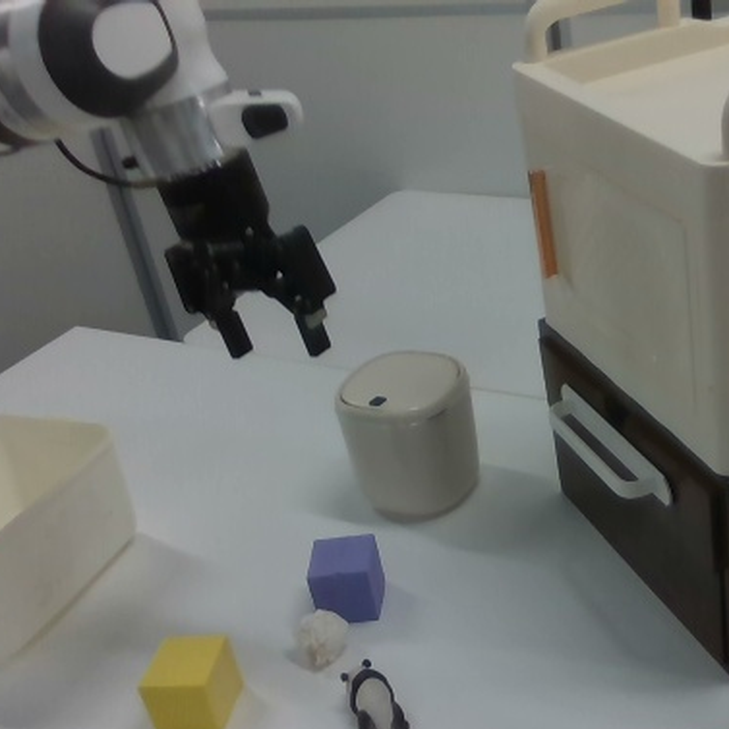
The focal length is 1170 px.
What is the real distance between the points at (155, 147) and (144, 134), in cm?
1.2
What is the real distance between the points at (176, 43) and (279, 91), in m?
0.086
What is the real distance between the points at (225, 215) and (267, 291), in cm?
6.7
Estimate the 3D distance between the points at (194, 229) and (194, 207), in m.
0.017
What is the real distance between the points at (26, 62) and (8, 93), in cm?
2.9
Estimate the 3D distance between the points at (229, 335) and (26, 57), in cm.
29.7
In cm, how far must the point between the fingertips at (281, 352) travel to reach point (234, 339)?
4.7
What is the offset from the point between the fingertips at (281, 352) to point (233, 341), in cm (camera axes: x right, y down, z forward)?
-4.4, -1.1, 1.2
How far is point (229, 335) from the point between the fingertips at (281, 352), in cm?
4.9
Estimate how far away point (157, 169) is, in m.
0.870
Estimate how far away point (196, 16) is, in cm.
85.0
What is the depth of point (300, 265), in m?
0.902
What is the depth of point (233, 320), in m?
0.995
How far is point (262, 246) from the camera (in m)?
0.910
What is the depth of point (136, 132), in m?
0.858
